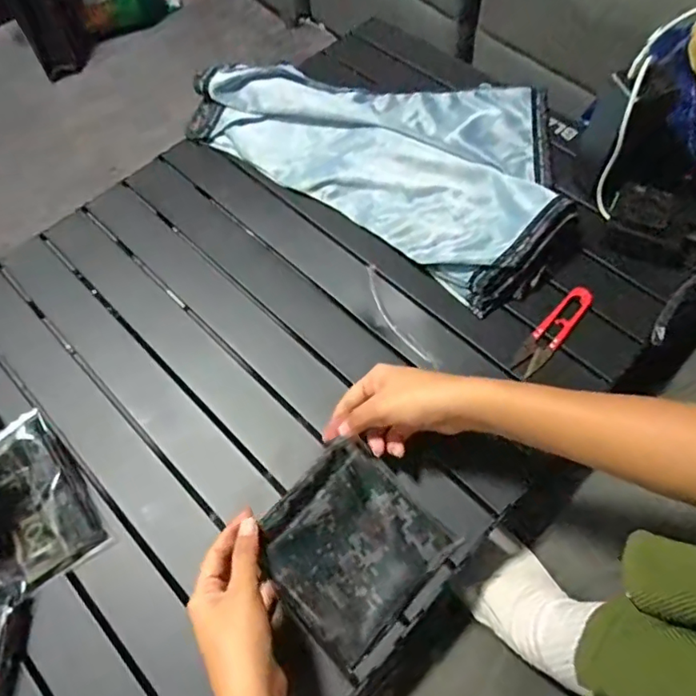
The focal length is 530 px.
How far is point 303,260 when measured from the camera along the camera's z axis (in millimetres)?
599

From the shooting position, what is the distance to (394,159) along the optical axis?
1.976 feet

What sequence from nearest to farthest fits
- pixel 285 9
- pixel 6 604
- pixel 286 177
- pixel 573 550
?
1. pixel 6 604
2. pixel 573 550
3. pixel 286 177
4. pixel 285 9

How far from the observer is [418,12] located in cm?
115.6

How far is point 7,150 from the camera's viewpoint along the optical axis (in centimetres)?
137.6

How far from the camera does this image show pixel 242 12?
1.49m

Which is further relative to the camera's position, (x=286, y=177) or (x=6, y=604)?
(x=286, y=177)

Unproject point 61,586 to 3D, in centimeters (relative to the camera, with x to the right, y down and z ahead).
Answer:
(-24.1, 20.1, 44.2)

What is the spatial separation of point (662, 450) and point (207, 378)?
1.303 feet

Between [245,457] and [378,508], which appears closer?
[378,508]

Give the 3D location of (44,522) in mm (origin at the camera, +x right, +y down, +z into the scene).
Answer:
(-266, 152, 460)

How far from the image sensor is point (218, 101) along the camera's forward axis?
0.67m

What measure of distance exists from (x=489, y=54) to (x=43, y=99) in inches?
46.01

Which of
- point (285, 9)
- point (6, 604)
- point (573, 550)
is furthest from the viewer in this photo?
point (285, 9)

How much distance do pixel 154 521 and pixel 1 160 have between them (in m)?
1.33

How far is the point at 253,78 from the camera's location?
672mm

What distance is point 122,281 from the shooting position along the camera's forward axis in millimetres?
593

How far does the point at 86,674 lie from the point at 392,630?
9.63 inches

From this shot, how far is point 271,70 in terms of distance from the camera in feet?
2.22

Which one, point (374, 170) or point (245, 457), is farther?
point (374, 170)

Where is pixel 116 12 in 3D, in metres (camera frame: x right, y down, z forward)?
(-0.640, -0.927, 1.453)

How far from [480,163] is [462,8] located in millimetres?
670

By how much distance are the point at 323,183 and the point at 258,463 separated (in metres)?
0.33
